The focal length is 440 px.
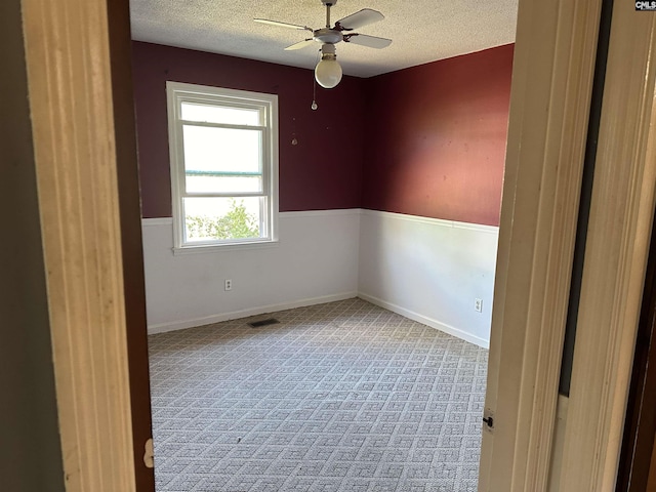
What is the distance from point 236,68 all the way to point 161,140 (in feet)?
3.21

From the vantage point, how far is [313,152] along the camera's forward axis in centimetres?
465

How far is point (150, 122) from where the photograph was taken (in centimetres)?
369

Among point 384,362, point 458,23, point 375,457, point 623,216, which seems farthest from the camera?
point 384,362

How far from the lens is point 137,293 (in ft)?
1.98

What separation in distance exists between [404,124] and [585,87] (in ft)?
12.4

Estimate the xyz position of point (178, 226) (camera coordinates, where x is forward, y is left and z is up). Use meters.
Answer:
(3.96, 1.35, 0.18)

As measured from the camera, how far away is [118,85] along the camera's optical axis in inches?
21.3

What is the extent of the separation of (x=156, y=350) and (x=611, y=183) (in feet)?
11.6

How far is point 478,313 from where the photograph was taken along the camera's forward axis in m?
3.89

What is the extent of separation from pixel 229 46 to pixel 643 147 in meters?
3.54

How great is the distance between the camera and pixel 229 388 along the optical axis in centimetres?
304

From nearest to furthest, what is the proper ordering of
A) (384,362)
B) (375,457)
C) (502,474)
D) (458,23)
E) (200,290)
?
(502,474)
(375,457)
(458,23)
(384,362)
(200,290)

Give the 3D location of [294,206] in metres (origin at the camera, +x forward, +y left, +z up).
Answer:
(4.63, 0.35, 0.42)

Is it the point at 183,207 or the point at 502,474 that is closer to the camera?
the point at 502,474

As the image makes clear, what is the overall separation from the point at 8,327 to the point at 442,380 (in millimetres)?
3108

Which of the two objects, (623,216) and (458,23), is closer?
(623,216)

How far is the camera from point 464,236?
3.96 m

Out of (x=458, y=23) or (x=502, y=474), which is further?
(x=458, y=23)

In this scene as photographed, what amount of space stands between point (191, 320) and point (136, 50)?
93.4 inches

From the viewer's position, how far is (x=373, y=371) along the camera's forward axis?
11.0ft

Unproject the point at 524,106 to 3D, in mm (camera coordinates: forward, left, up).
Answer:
(918, -411, 293)

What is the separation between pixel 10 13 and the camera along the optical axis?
479 mm
